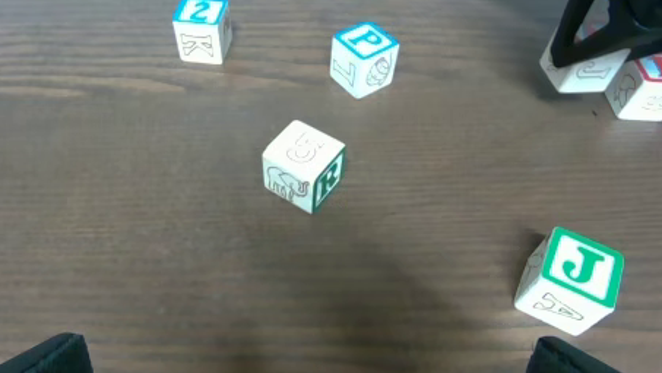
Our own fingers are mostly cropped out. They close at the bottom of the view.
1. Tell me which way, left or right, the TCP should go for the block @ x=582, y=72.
right
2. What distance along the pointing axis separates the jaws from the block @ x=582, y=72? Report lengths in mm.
~197 mm
